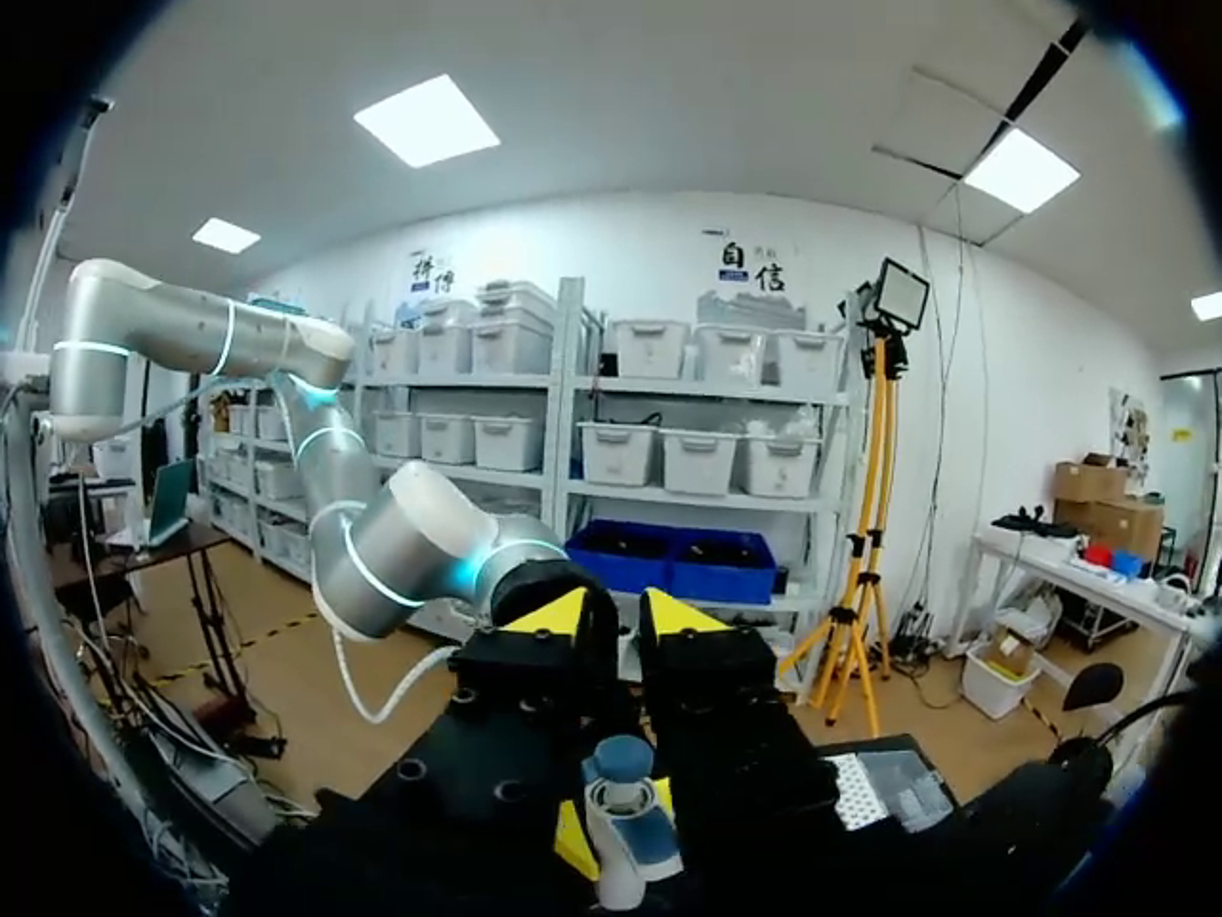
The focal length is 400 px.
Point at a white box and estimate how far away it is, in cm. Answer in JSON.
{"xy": [697, 467], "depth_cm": 144.2}
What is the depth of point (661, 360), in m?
1.528
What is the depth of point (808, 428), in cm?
127.9
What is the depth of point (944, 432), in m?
1.770
